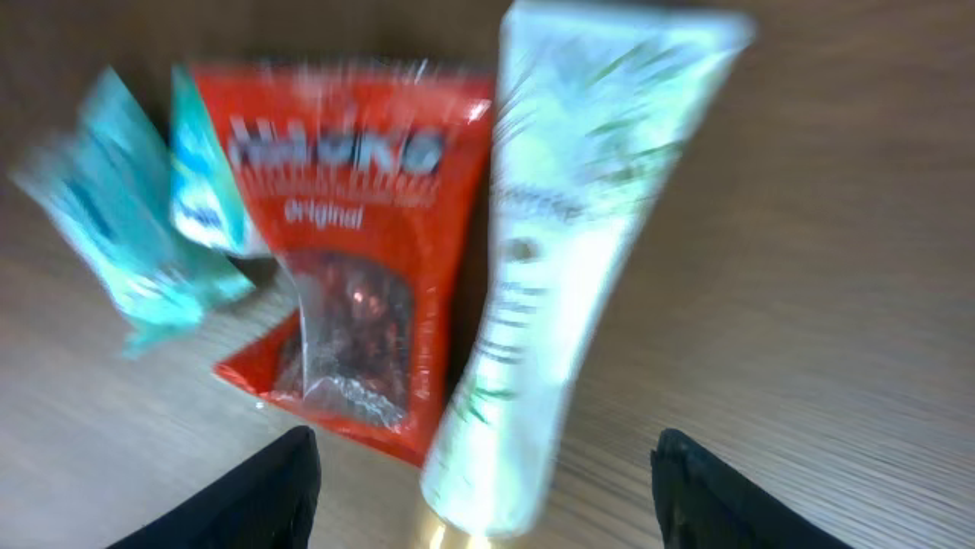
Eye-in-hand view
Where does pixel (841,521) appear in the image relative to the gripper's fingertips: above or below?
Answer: below
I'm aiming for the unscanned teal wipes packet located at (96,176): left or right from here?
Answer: left
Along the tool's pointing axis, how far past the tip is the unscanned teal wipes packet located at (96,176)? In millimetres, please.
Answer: 164 mm
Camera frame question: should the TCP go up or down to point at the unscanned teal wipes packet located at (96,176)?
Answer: up
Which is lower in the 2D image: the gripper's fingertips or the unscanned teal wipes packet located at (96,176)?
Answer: the gripper's fingertips
